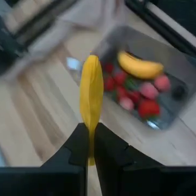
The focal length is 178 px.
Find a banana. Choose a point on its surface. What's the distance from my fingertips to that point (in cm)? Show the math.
Where the fingertips would meet: pixel (90, 129), depth ≈ 10.9 cm
Banana: pixel (139, 65), depth ≈ 37.3 cm
Forward = object depth − fingertip depth = 37.3 − 10.9 = 26.4 cm
Right of the fingertips ≈ 12.9 cm
Down from the fingertips ≈ -9.1 cm
Distance = √(forward² + right² + down²) = √(26.4² + 12.9² + (-9.1)²) = 30.8 cm
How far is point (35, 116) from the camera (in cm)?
45.9
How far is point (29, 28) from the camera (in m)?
0.530
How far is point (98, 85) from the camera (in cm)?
9.9
